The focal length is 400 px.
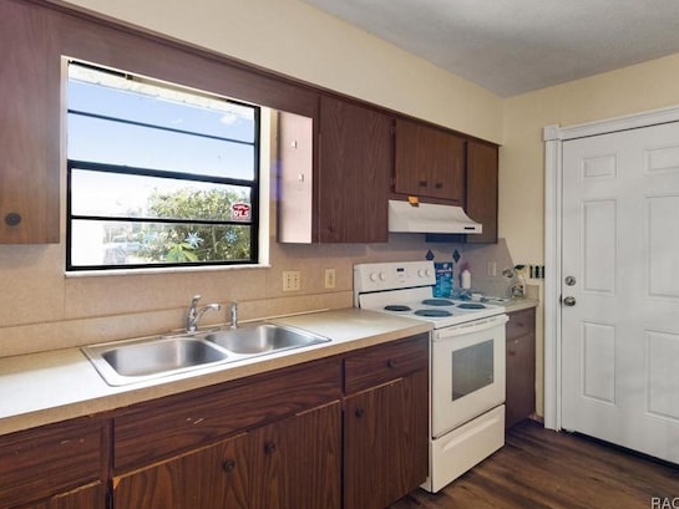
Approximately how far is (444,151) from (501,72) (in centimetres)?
68

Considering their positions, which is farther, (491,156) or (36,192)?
(491,156)

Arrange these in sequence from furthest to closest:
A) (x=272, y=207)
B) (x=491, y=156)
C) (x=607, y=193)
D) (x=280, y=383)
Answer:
(x=491, y=156) > (x=607, y=193) > (x=272, y=207) > (x=280, y=383)

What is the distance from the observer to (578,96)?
281 centimetres

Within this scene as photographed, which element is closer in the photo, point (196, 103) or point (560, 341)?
point (196, 103)

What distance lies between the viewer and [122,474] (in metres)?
1.16

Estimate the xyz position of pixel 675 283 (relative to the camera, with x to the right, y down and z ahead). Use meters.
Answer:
(2.04, 0.17, 2.40)

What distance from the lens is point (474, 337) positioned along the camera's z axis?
233 cm

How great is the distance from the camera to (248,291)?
2.07 m

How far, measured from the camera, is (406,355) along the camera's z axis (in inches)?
78.7

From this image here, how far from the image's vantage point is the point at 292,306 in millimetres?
2247

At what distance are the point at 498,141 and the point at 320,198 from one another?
1920mm

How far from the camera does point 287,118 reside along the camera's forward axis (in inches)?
84.2

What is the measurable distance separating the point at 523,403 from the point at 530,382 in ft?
0.55

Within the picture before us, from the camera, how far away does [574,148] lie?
2.82m

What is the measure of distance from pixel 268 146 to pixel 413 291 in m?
1.41

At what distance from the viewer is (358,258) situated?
2.58m

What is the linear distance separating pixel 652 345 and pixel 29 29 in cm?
344

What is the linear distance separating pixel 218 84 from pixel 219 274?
2.85 feet

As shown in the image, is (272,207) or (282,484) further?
(272,207)

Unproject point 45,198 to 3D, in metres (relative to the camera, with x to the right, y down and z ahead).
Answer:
(-0.94, -0.18, 1.29)

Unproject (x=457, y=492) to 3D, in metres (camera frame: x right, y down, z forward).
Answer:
(0.65, 1.30, 2.17)

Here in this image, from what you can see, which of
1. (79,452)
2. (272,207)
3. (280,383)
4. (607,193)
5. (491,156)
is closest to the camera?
(79,452)
